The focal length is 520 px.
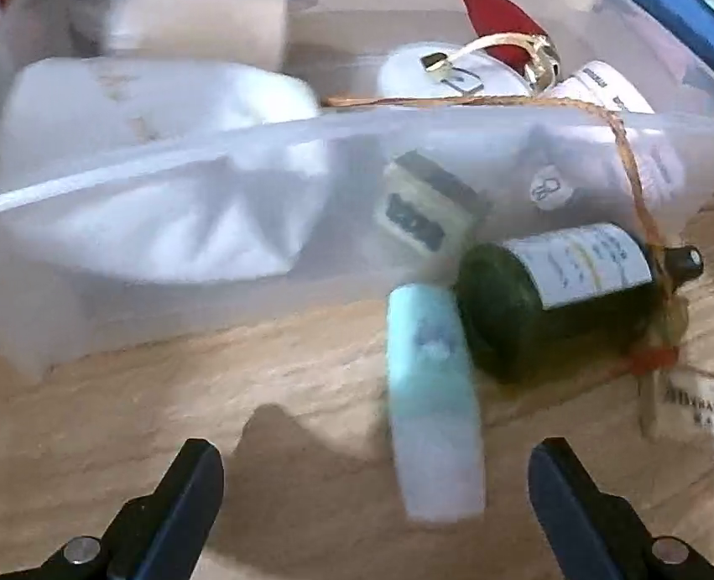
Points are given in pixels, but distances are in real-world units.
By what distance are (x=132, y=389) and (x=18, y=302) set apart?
0.048 m

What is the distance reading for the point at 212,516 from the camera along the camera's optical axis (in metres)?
0.098

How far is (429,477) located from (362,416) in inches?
1.03

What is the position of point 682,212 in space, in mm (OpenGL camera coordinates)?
(128, 32, -173)

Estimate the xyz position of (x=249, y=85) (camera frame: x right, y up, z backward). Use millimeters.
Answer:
(-31, 60, -140)

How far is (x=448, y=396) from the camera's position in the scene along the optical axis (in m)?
0.137

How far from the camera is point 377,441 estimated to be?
0.140 metres

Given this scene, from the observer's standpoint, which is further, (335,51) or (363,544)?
(335,51)

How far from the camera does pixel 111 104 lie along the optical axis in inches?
4.73

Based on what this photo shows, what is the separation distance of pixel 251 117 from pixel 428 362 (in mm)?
86

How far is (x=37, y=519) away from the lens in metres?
0.114

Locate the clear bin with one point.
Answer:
[208, 164]

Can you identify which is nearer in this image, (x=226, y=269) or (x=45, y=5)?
(x=226, y=269)

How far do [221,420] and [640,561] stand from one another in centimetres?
11.2

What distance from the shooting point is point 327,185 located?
0.109m

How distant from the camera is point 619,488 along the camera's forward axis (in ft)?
0.445

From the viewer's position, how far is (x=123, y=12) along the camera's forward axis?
14.3 centimetres

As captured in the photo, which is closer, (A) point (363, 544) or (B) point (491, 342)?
(A) point (363, 544)
